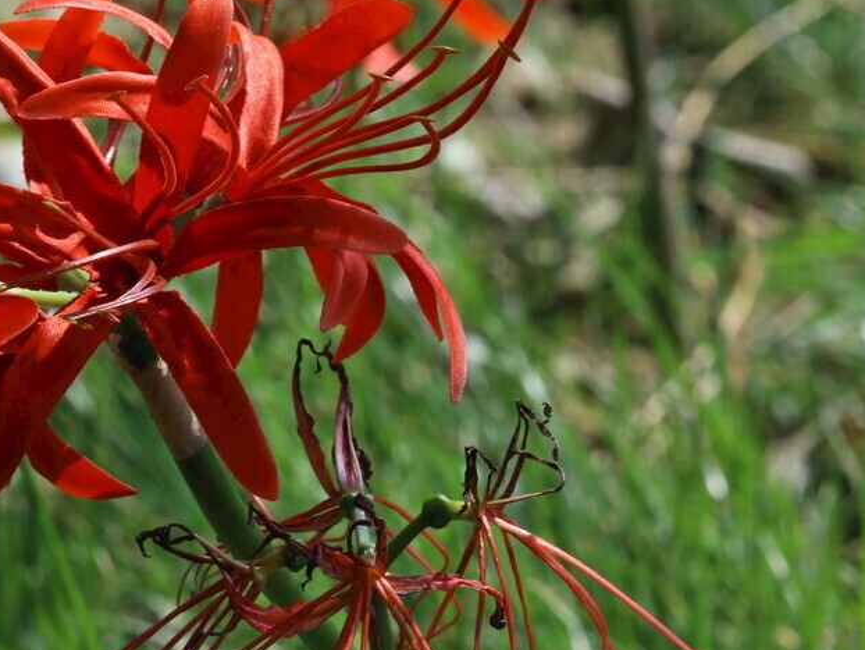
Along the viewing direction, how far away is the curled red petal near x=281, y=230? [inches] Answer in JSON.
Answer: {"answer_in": 16.5}
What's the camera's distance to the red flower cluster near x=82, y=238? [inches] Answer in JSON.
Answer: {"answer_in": 17.2}
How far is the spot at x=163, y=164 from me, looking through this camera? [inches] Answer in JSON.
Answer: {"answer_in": 17.0}
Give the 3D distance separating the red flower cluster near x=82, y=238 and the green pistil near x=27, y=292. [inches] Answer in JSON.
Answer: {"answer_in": 0.9}
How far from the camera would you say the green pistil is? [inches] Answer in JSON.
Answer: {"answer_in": 16.5}
